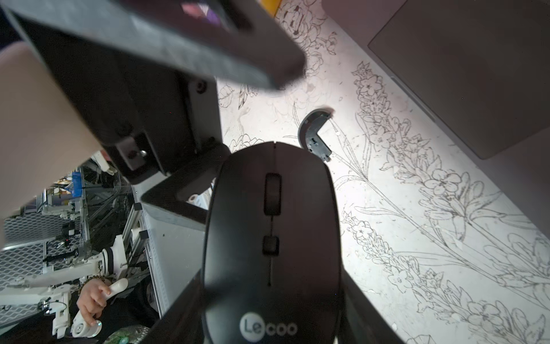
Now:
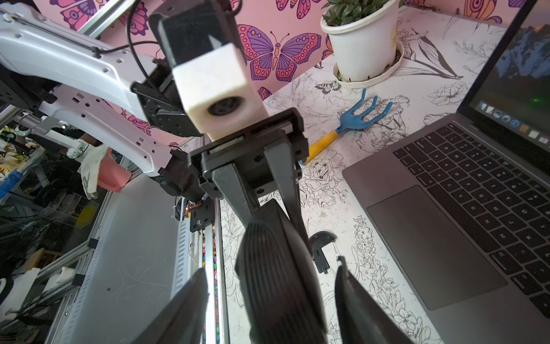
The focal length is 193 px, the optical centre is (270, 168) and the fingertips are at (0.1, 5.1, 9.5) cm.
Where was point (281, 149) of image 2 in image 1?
out of view
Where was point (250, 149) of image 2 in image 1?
out of view
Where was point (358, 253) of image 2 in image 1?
[365, 119]
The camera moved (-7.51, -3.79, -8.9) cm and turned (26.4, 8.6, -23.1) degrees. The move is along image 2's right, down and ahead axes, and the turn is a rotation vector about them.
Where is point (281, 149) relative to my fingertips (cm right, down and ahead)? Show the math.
Same point in image 1: out of view, so can't triangulate
Estimated depth ~ 14.5 cm
Right of the camera = (x - centre x) * depth / focal length = (281 - 270) * 14.5 / 193 = 0.8 cm
Down from the camera = (y - centre y) * depth / focal length = (149 - 168) * 14.5 / 193 = -1.4 cm
Offset = (right, down, depth) - fingertips = (0.8, -1.4, 14.5) - (0.1, 5.1, 9.5) = (0.7, -6.5, 5.0) cm
Between the fingers? no
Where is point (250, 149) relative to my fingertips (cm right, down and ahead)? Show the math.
Same point in image 1: out of view, so can't triangulate
Estimated depth ~ 15.0 cm
Right of the camera = (x - centre x) * depth / focal length = (250 - 270) * 15.0 / 193 = -1.6 cm
Down from the camera = (y - centre y) * depth / focal length = (149 - 168) * 15.0 / 193 = -1.5 cm
Offset = (right, down, depth) - fingertips = (-1.6, -1.5, 15.0) - (0.1, 5.1, 9.5) = (-1.7, -6.6, 5.5) cm
Between the fingers? no
